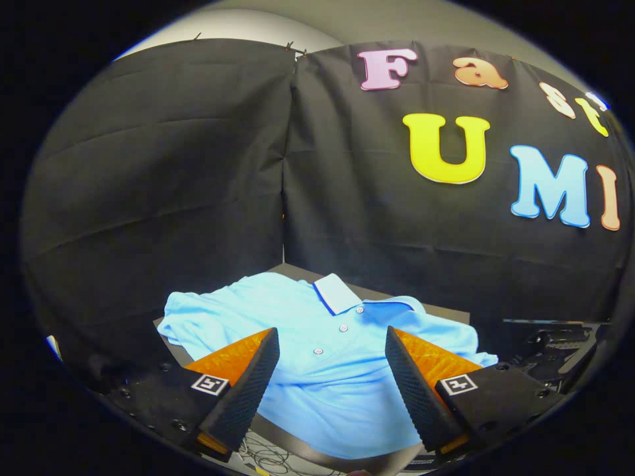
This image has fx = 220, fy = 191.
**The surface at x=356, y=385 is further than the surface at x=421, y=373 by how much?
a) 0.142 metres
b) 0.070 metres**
b

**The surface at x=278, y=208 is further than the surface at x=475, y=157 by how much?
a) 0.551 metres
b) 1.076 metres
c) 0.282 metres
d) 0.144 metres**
c

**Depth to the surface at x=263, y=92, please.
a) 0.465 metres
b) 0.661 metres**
b

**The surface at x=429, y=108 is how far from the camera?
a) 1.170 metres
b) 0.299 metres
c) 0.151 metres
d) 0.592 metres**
d

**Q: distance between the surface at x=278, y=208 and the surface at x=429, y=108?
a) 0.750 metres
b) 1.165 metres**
a

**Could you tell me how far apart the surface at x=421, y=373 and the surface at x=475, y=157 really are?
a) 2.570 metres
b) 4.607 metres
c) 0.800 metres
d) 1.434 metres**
c

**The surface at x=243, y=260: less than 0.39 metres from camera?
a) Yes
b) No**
b

